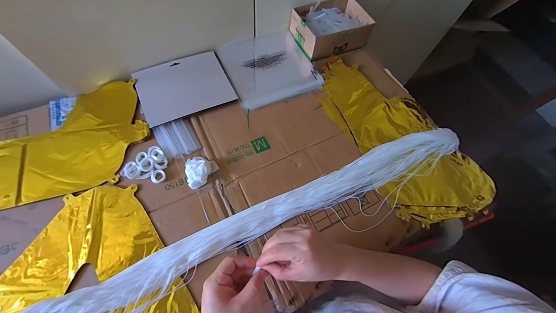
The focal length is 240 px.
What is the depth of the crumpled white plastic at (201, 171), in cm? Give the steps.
Endpoints: (184, 169), (218, 169)
Physical size ~ 6.4 cm
Size in pixels = 218 - 184 = 34 px
Depth = focal length * physical size / size in pixels = 240 * 6.4 / 34 = 45.2 cm
